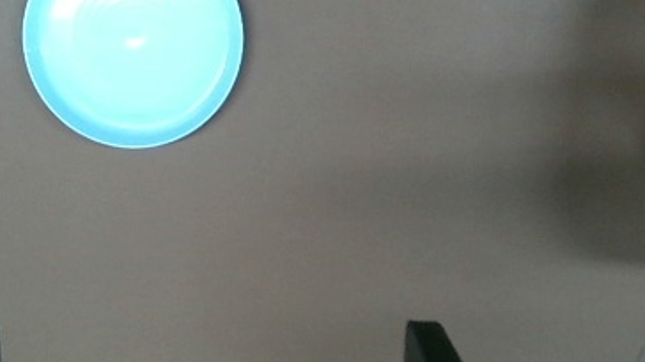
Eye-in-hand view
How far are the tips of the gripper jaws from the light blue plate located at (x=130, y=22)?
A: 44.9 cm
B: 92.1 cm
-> A
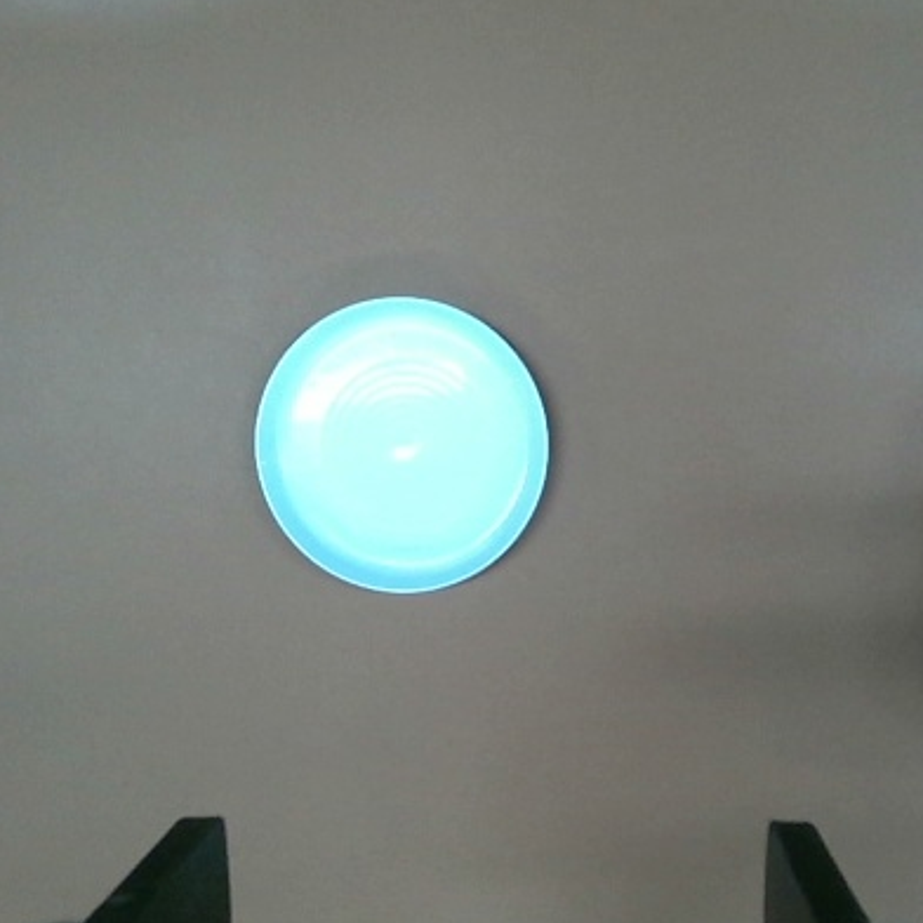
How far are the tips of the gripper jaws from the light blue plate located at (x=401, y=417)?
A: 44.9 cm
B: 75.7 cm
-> A
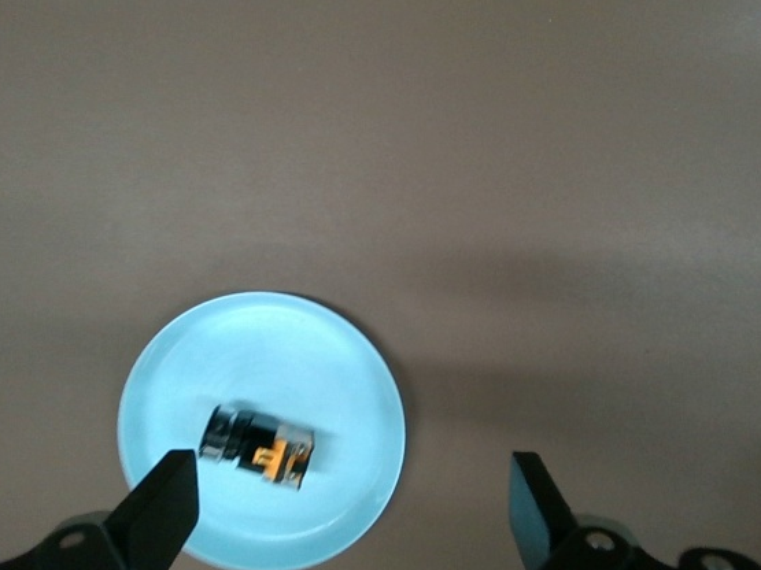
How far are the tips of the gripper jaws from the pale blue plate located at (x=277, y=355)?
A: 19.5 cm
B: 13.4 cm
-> A
